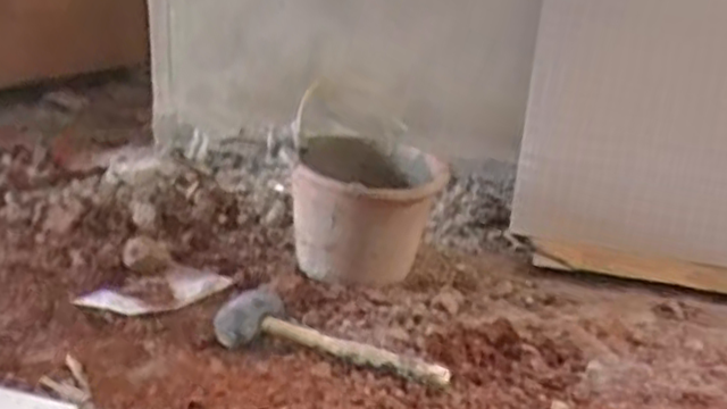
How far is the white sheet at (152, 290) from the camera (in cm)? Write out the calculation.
Edges: (71, 303), (233, 280)
Real size ≈ 24.5 cm
Size in the image = √((233 − 71)² + (303 − 280)²) = 164 px
Focal length ≈ 780 px
Distance = focal length × real size / size in the image = 780 × 24.5 / 164 = 116.5 cm
